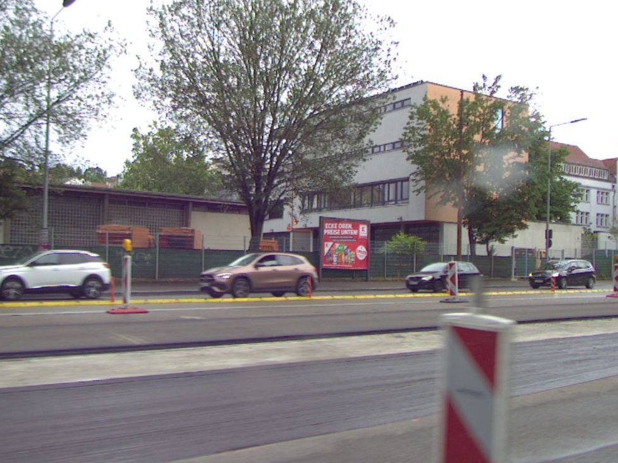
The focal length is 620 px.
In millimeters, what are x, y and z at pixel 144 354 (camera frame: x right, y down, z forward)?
(-2336, 1680, 8534)

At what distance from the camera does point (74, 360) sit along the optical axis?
785 centimetres

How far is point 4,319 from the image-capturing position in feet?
34.8

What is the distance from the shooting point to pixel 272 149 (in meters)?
32.3

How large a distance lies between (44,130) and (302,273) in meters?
11.0

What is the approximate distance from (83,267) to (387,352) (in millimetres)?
13302

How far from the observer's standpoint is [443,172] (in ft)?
165

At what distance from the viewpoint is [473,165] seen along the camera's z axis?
5255 cm

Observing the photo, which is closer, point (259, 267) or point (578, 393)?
point (578, 393)

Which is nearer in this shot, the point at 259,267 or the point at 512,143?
the point at 259,267

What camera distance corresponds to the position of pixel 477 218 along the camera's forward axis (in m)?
44.3

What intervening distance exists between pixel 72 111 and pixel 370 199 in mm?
37457

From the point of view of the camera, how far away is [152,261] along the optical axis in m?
28.4

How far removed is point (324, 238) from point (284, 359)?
2616 cm

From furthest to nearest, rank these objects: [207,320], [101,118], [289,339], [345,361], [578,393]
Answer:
[101,118] > [207,320] > [289,339] > [345,361] > [578,393]

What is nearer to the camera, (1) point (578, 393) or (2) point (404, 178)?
(1) point (578, 393)

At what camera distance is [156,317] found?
11.5 m

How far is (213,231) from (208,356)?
34619 millimetres

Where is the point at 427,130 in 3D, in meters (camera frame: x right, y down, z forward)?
(7.68, -6.50, 43.42)

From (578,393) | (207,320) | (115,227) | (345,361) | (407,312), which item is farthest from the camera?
(115,227)

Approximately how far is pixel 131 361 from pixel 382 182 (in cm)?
4518

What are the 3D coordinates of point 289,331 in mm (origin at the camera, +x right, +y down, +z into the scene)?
(-357, 1726, 11107)

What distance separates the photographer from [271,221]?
222 ft
